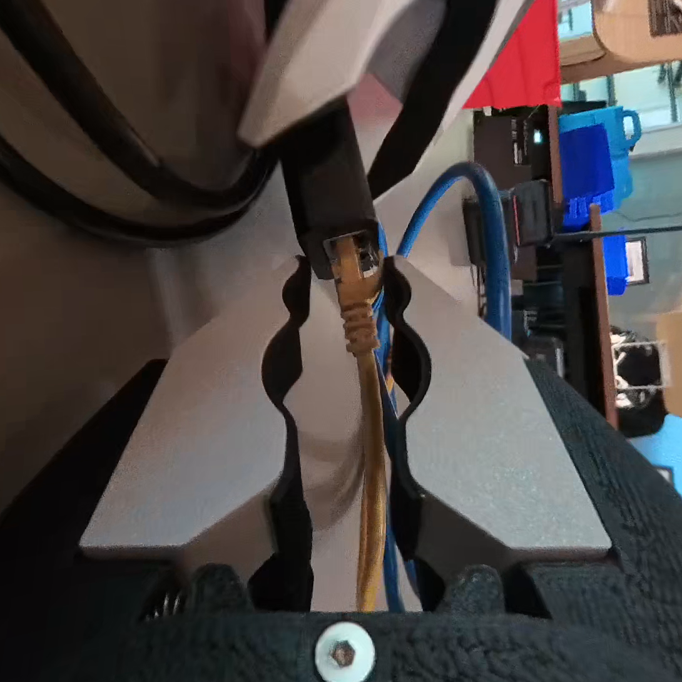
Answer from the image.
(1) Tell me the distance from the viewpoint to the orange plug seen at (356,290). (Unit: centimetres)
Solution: About 13.2 cm from the camera.
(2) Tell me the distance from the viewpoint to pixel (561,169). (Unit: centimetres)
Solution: About 188.3 cm from the camera.
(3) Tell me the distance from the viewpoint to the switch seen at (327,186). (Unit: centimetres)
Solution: About 12.6 cm from the camera.
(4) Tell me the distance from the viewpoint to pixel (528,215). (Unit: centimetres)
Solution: About 57.0 cm from the camera.
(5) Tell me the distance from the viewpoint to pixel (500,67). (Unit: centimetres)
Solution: About 35.2 cm from the camera.
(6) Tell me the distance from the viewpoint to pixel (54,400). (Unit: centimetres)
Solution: About 10.7 cm from the camera.
